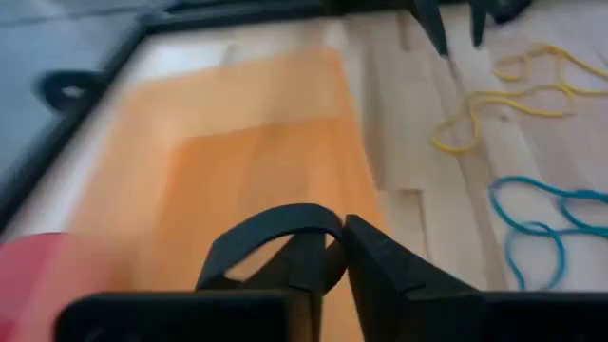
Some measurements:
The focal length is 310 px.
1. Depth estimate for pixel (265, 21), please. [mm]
approx. 430 millimeters
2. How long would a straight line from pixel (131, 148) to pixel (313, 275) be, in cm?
approx. 24.6 centimeters
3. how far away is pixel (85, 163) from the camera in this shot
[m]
approx. 0.313 meters
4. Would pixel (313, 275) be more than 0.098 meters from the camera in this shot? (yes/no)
no
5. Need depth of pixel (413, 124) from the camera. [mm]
approx. 277 millimeters
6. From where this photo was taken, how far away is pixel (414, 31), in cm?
approx. 36.2 centimeters
